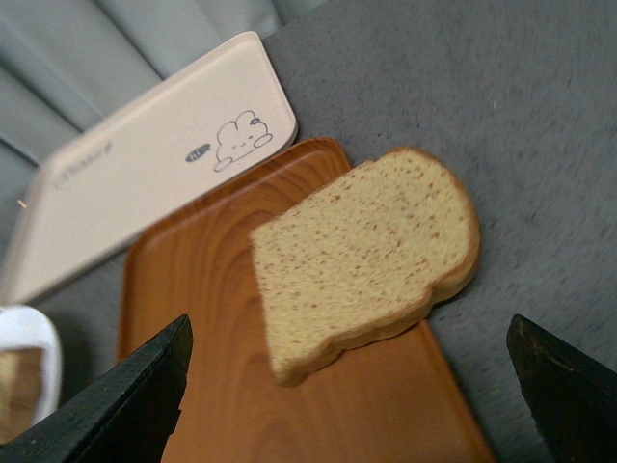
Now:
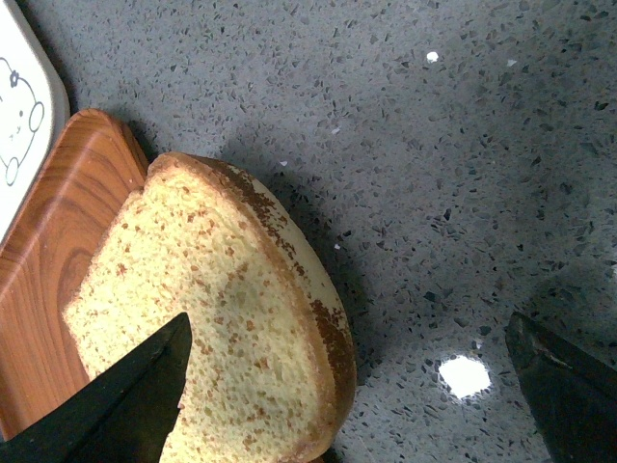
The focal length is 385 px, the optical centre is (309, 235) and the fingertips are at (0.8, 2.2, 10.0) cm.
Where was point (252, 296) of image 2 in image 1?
[438, 203]
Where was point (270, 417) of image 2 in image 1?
[430, 262]
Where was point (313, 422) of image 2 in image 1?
[461, 260]
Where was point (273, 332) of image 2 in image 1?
[447, 219]
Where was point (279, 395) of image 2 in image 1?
[441, 249]
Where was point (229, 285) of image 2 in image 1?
[424, 199]
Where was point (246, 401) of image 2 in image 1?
[415, 255]
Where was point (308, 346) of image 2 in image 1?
[469, 223]
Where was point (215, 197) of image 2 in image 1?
[429, 163]
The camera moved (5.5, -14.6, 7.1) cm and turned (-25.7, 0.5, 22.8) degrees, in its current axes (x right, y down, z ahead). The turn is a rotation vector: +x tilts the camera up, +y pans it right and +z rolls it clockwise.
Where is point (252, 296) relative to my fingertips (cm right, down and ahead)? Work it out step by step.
Match in image 1: (438, 203)
Lens distortion: small
With the camera's turn undone = (438, 203) rotated by (25.7, -0.5, -22.8) degrees = (393, -47)
Parallax in y = -47 - 296 = -343 px
Pixels from centre = -47 - 235 = -282 px
Depth = (focal length * move down - pixels from centre * move ahead) / parallax = (385 * (-14.6) - (-282) * 7.1) / (-343) = (-5621 - (-2002.2)) / (-343) = -3618.8 / (-343) = 10.6 cm
Right of the camera = (x - centre x) * depth / focal length = (252 - 309) * 10.6 / 385 = -1.6 cm
Down from the camera = (y - centre y) * depth / focal length = (296 - 235) * 10.6 / 385 = 1.7 cm
From the fingertips = (right, down, depth) - fingertips = (-1.6, 1.7, 10.6) - (0.8, 2.2, 10.0) = (-2.4, -0.5, 0.6) cm
Between the fingers? maybe
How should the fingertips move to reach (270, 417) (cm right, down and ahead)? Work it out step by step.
Match in image 1: (430, 262)
Lens distortion: small
With the camera's turn undone = (430, 262) rotated by (25.7, -0.5, -22.8) degrees = (403, 31)
Parallax in y = 31 - 417 = -386 px
Pixels from centre = 31 - 235 = -204 px
Depth = (focal length * move down - pixels from centre * move ahead) / parallax = (385 * (-14.6) - (-204) * 7.1) / (-386) = (-5621 - (-1448.4)) / (-386) = -4172.6 / (-386) = 10.8 cm
Right of the camera = (x - centre x) * depth / focal length = (270 - 309) * 10.8 / 385 = -1.1 cm
Down from the camera = (y - centre y) * depth / focal length = (417 - 235) * 10.8 / 385 = 5.1 cm
From the fingertips = (right, down, depth) - fingertips = (-1.1, 5.1, 10.8) - (0.8, 2.2, 10.0) = (-1.9, 2.9, 0.8) cm
Between the fingers? no
